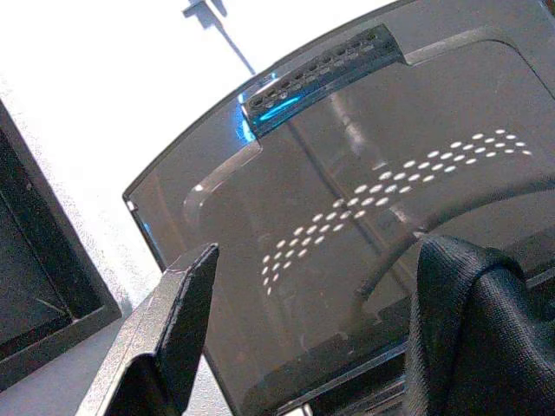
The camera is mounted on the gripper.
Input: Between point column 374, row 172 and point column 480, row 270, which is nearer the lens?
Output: Point column 480, row 270 is the nearer one.
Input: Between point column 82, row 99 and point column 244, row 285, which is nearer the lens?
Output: Point column 244, row 285 is the nearer one.
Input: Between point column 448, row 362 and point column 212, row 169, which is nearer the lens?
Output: Point column 448, row 362 is the nearer one.
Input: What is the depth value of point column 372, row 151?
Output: Estimated at 317 millimetres.
